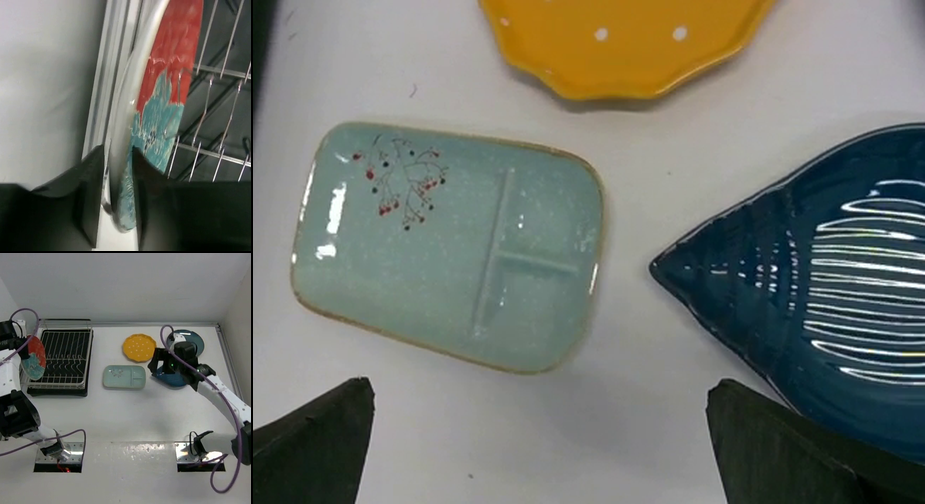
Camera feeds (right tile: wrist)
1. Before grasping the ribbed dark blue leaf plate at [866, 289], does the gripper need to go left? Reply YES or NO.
NO.
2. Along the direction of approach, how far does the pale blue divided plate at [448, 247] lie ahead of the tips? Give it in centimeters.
The approach depth from the fingertips to the pale blue divided plate at [448, 247] is about 19.0 centimeters.
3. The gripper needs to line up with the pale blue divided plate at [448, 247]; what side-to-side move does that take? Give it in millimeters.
Seen from the wrist camera, the pale blue divided plate at [448, 247] is offset from the fingertips by 62 millimeters left.
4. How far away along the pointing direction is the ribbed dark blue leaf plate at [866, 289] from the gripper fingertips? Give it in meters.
For the fingertips to be even with the ribbed dark blue leaf plate at [866, 289], the arm must advance 0.107 meters.
